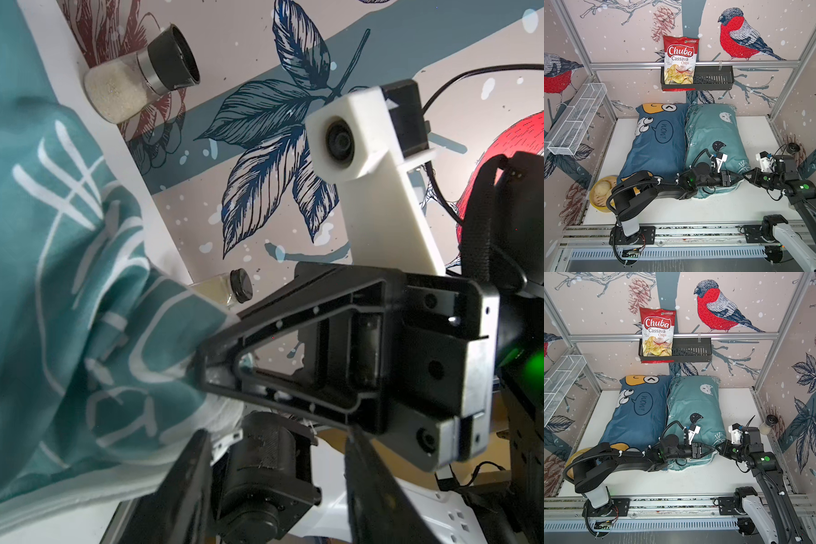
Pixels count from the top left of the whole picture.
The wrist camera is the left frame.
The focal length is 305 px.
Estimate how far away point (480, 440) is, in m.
0.114
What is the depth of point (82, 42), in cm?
46.0
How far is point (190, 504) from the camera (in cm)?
7.1
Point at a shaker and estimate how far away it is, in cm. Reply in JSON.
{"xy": [125, 89], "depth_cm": 37.7}
